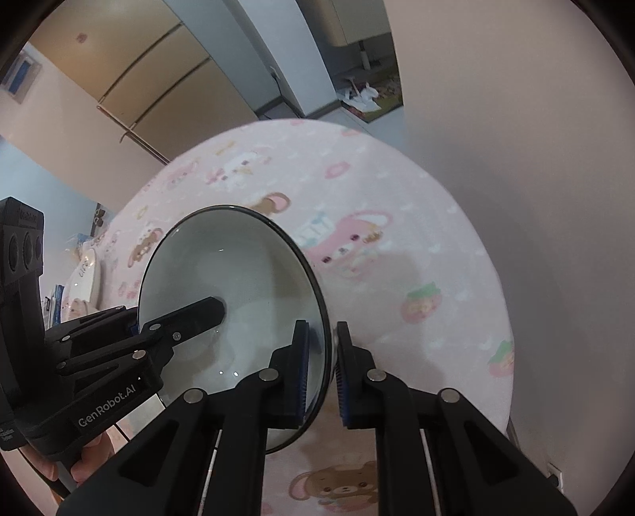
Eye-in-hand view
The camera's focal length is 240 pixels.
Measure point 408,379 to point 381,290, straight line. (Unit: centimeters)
6.9 cm
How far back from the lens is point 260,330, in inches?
5.7 in
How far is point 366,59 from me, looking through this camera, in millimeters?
1292 mm
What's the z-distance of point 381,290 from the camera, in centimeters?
17.6 cm
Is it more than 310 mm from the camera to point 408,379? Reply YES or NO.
NO
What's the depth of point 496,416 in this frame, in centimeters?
11.3 cm
